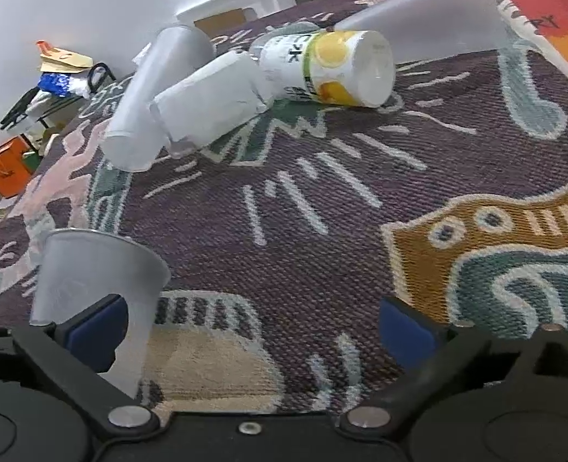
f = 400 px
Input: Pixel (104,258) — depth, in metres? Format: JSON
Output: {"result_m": 0.20}
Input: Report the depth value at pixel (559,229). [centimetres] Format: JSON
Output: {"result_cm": 18}
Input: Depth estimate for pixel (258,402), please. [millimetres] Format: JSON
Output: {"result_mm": 190}
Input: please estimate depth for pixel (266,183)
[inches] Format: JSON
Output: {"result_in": 12}
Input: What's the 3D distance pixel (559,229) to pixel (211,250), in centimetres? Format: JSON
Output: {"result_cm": 22}
